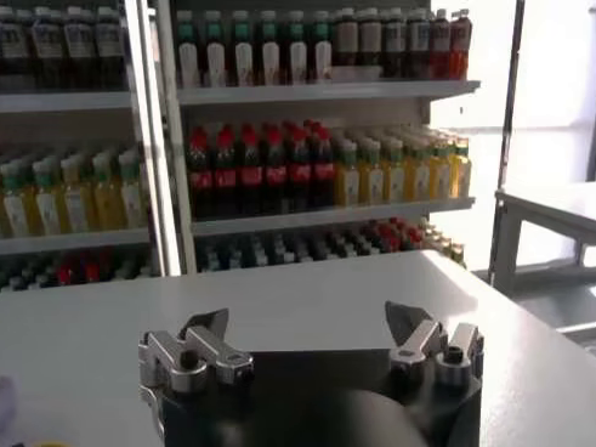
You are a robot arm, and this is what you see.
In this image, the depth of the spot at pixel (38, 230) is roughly 107.8 centimetres.
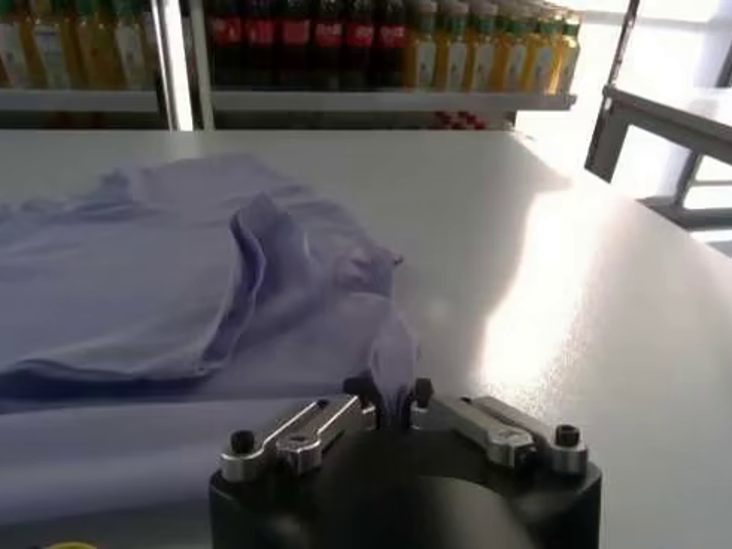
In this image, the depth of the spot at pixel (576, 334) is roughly 30.1 centimetres.
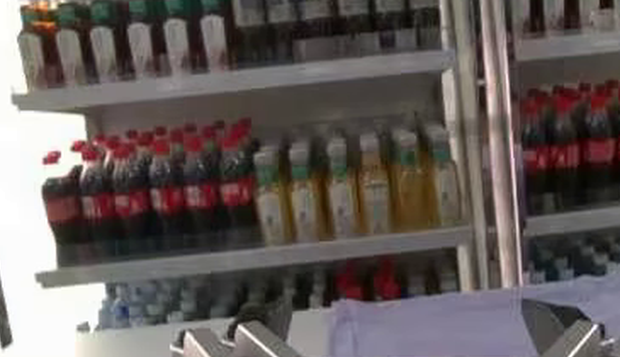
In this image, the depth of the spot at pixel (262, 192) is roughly 116.2 centimetres.
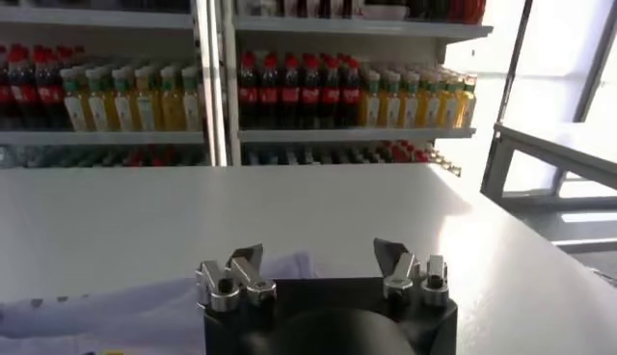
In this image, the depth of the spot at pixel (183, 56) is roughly 130.4 centimetres.
